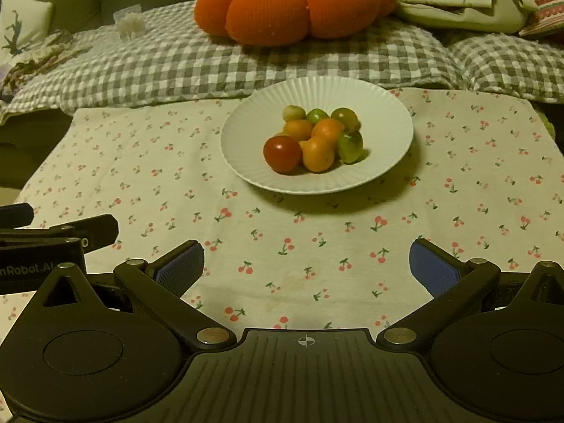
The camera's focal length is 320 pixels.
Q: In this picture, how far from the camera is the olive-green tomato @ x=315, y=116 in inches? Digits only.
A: 14.9
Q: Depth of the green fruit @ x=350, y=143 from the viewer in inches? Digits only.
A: 12.4
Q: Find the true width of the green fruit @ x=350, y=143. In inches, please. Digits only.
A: 1.0
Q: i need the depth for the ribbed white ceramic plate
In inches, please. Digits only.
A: 15.3
